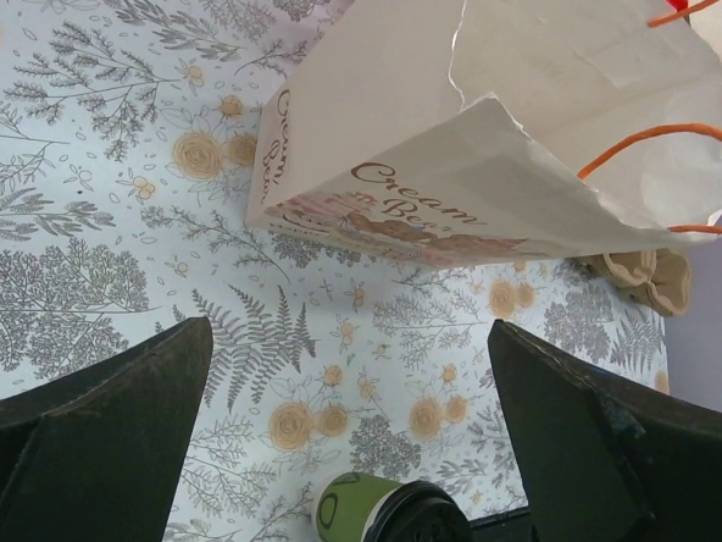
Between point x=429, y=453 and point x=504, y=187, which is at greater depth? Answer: Point x=429, y=453 is more distant.
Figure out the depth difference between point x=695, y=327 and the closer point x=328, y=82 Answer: It's 18.1 in deeper.
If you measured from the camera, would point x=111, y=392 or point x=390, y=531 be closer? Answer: It's point x=111, y=392.
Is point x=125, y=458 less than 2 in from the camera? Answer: no
